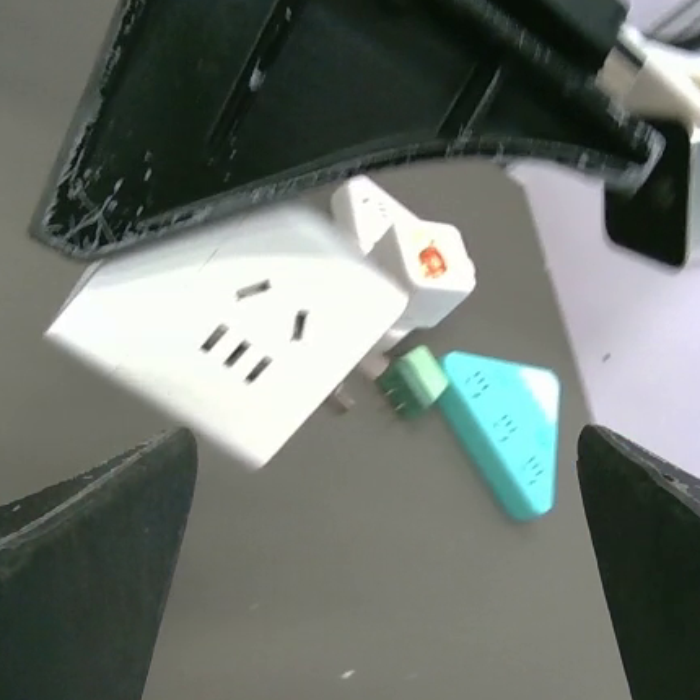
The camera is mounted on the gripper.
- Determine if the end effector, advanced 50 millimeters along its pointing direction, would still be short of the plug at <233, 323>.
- no
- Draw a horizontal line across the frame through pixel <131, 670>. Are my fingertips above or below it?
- above
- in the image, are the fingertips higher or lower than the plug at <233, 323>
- lower
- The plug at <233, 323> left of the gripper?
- yes
